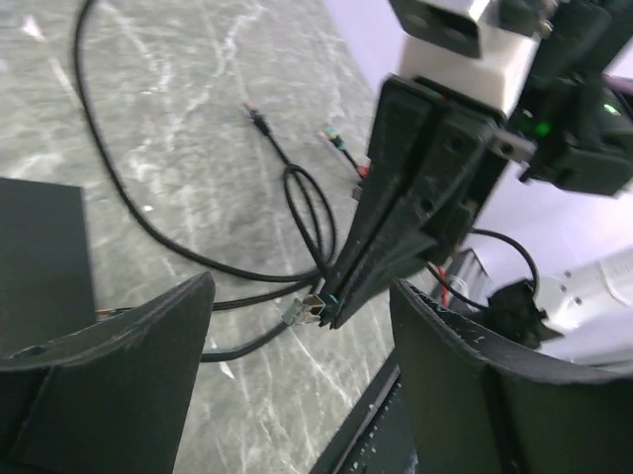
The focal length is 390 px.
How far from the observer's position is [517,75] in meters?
0.173

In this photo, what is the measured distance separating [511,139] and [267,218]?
0.883ft

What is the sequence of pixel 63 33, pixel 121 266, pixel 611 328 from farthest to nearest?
pixel 611 328
pixel 63 33
pixel 121 266

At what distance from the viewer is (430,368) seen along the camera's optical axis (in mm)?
94

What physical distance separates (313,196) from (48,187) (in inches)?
11.60

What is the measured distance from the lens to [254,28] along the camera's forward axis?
1.764 feet

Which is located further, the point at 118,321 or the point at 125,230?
the point at 125,230

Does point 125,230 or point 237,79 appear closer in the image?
point 125,230

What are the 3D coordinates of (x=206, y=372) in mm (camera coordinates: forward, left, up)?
(290, 82, -100)

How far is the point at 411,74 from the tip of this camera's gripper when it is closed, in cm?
12.1

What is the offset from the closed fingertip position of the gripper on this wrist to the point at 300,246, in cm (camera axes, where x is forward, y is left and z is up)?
(27.6, 1.0, 1.0)

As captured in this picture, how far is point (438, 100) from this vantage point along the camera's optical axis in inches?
7.10

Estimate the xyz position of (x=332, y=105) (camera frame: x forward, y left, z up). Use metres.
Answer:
(0.622, -0.028, 0.217)

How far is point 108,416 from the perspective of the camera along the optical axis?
0.076m

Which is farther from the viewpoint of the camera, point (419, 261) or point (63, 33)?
point (63, 33)

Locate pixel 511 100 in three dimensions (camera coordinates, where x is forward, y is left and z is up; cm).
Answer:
(17.9, -9.2, 6.5)

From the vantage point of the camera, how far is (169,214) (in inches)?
12.60

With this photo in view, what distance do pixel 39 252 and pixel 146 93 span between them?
0.644ft

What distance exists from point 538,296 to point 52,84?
55.6cm

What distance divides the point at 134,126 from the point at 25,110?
0.078 meters

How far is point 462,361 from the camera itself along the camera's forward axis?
0.074m

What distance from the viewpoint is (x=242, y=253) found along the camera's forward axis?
1.189ft

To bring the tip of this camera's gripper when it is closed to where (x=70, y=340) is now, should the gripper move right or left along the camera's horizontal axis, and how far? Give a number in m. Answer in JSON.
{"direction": "left", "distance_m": 0.048}

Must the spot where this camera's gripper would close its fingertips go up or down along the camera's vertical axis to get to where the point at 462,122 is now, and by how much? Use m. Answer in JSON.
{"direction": "up", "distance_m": 0.070}

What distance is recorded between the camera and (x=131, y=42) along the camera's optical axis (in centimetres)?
36.2

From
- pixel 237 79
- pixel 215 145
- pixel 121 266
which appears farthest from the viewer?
pixel 237 79

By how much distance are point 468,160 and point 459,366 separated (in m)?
0.122
